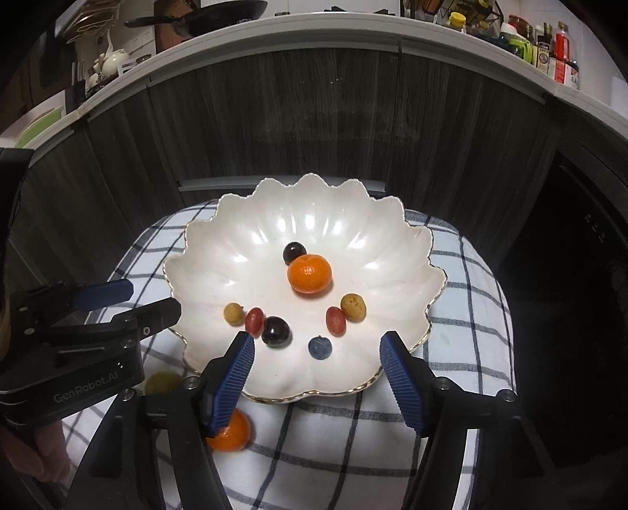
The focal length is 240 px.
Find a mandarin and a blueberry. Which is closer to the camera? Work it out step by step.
Mandarin: at (309, 273), depth ≈ 24.6 cm
Blueberry: at (319, 347), depth ≈ 21.6 cm
Compare the depths: 21.6 < 24.6
Closer: blueberry
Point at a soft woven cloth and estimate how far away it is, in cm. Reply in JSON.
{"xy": [466, 313], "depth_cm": 24.2}
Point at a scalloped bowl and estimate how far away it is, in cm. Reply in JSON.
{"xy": [392, 243], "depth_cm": 27.7}
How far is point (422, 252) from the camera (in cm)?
23.9
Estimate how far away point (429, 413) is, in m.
0.063
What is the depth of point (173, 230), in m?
0.361
